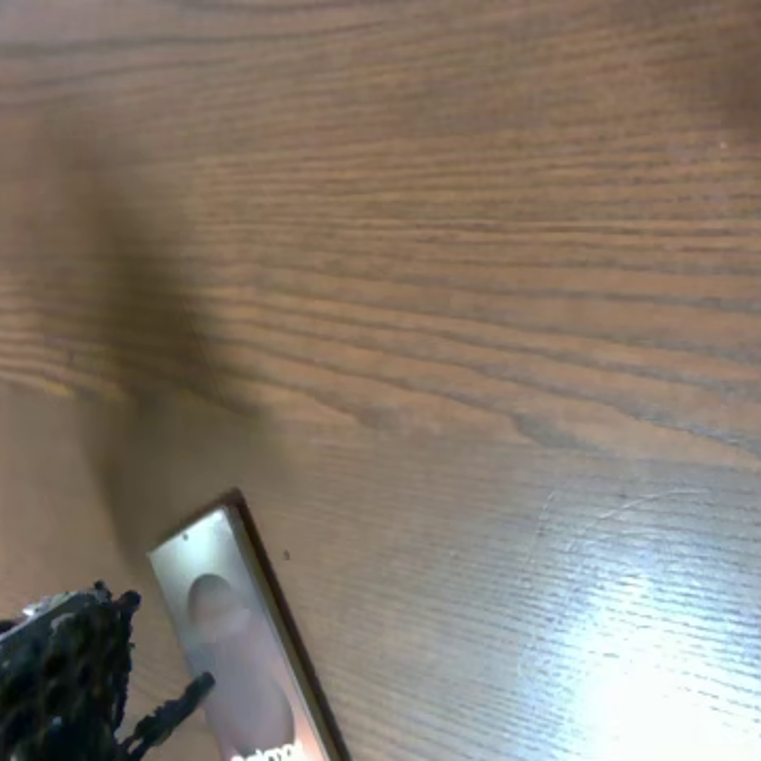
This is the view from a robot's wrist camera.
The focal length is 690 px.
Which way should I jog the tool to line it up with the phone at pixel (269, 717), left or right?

left

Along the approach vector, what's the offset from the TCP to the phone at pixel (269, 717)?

about 7.0 in

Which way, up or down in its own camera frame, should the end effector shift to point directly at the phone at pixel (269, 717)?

down

